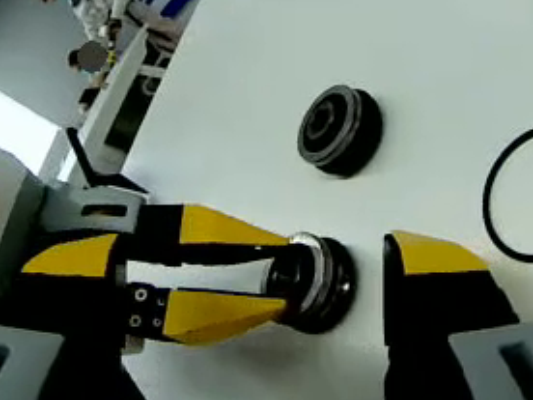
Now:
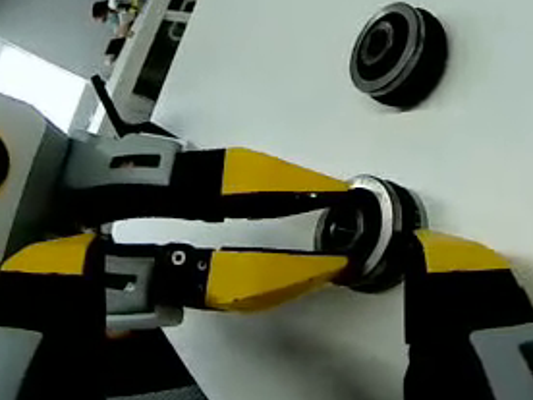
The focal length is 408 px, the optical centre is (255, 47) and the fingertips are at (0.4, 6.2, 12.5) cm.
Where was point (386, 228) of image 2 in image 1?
[318, 278]
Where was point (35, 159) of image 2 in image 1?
[16, 203]
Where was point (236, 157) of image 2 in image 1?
[193, 212]
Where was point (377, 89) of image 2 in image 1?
[319, 160]
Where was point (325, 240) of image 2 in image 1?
[269, 285]
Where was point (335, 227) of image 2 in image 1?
[277, 274]
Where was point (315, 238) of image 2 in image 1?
[261, 283]
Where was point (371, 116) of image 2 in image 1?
[314, 182]
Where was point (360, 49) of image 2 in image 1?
[306, 125]
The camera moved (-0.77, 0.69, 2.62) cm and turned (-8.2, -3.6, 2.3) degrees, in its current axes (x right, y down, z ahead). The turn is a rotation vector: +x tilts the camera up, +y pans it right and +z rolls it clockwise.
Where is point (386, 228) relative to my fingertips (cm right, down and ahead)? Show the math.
Same point in image 1: (318, 278)
Lens distortion: too large to triangulate
Depth by eye ≈ 11.7 cm
Right of the camera ≈ 4.2 cm
Down from the camera ≈ 5.8 cm
From the fingertips = (right, down, depth) - fingertips = (4.2, 5.8, 11.7) - (0.4, 6.2, 12.5) = (3.8, -0.4, -0.8) cm
Between the fingers? maybe
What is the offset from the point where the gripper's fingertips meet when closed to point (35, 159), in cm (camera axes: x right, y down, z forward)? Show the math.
Same point in image 1: (16, 203)
Lens distortion: too large to triangulate
Depth by eye ≈ 13.9 cm
Right of the camera ≈ -8.6 cm
Down from the camera ≈ 4.4 cm
From the fingertips = (right, down, depth) - fingertips = (-8.6, 4.4, 13.9) - (0.4, 6.2, 12.5) = (-9.0, -1.8, 1.4) cm
Between the fingers? no
